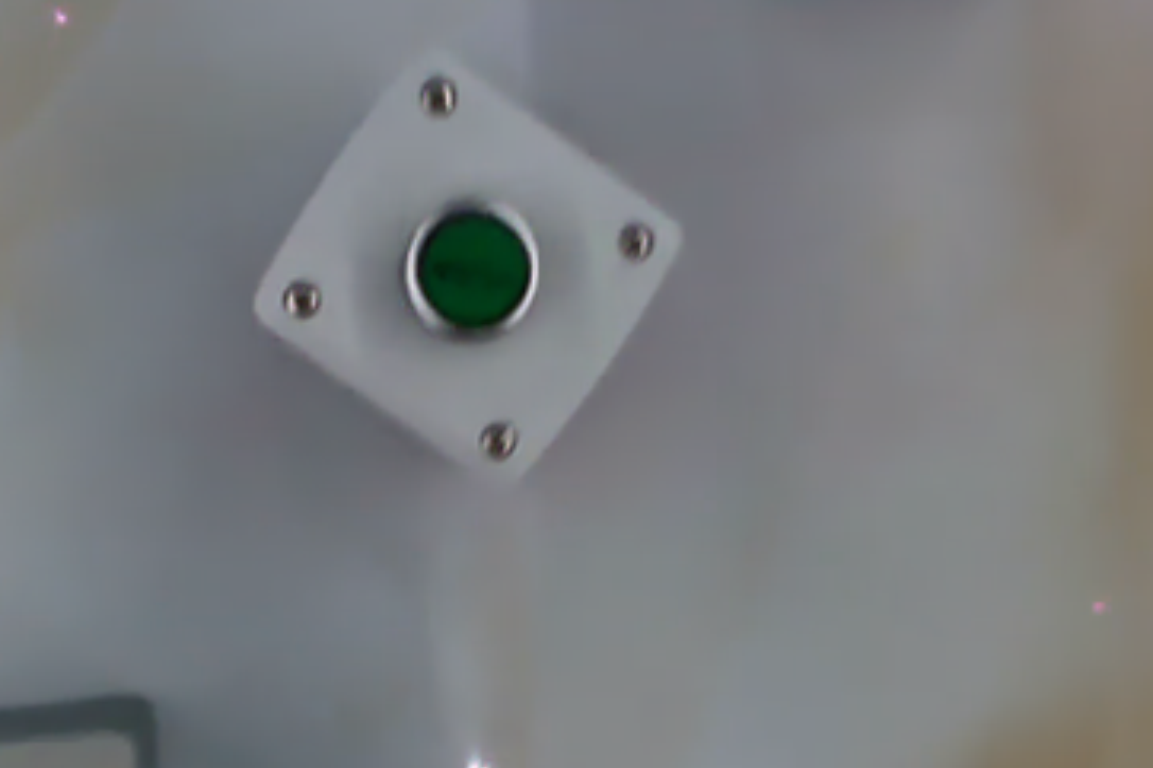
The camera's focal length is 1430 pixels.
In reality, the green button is 2.5 cm wide.
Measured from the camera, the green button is 30.2 cm away.
